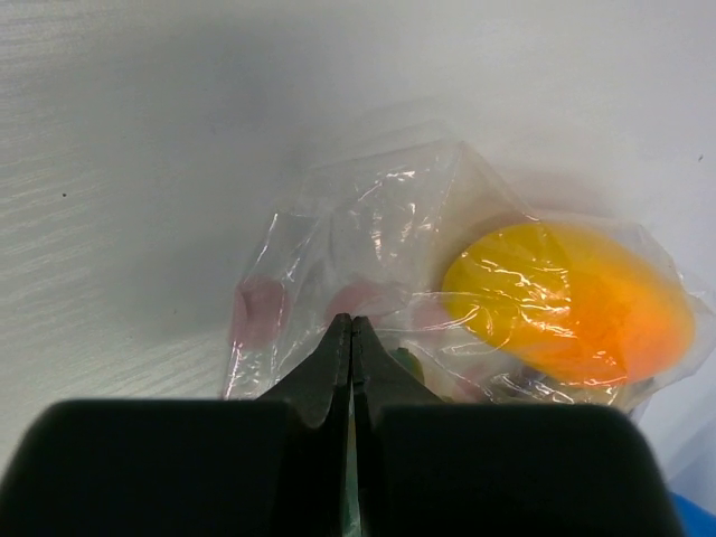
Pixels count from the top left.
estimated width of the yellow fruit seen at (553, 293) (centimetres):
6.4
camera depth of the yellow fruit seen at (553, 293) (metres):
0.170
